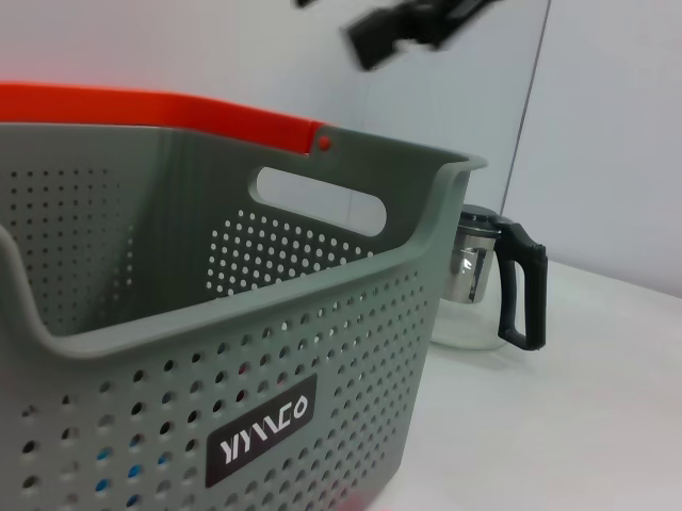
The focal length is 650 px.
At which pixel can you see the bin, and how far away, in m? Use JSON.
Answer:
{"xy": [353, 309], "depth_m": 0.266}

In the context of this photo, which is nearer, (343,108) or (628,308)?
(343,108)

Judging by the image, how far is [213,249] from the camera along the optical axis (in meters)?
0.483

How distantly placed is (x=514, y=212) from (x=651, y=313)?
0.892 ft

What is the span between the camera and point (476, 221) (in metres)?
0.570

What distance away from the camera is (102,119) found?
1.397 feet

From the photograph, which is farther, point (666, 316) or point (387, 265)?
point (666, 316)

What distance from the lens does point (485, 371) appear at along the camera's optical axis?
562mm

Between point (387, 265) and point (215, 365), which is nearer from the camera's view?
point (215, 365)

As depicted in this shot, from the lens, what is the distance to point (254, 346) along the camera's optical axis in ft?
0.713

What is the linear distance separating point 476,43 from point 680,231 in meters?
0.375

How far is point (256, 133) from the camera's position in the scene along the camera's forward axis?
0.453 m

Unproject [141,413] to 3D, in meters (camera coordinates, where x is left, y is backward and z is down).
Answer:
(0.055, -0.186, 0.044)

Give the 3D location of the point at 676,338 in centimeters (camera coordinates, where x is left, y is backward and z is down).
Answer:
(-37.2, -71.4, 8.5)

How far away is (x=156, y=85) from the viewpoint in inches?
18.23

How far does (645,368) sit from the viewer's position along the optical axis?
618mm

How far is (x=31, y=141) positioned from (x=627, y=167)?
76.7 cm

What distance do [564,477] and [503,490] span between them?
2.02 inches
